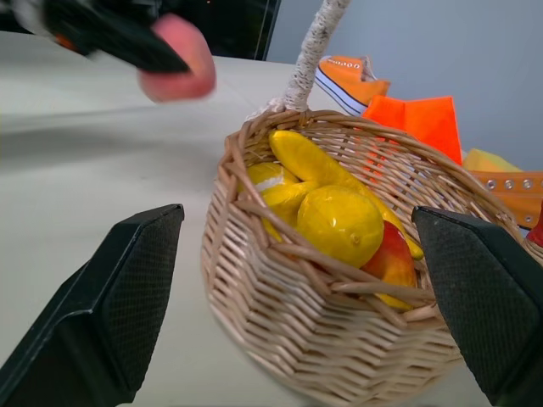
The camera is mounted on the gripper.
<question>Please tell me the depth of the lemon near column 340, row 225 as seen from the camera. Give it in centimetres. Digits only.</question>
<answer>18.7</answer>
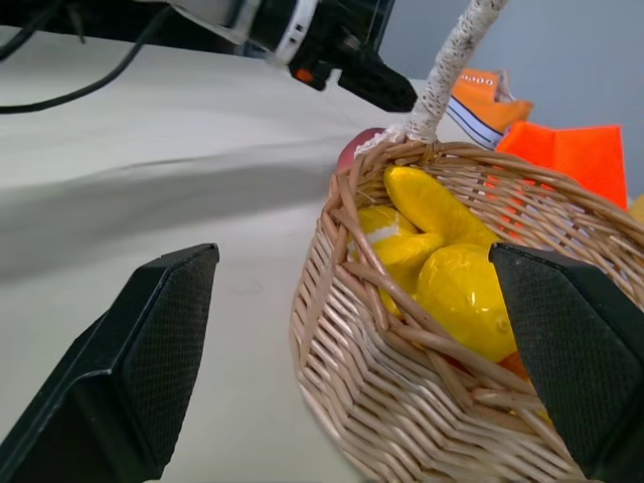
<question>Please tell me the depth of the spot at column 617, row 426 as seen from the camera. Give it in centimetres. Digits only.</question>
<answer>6.0</answer>
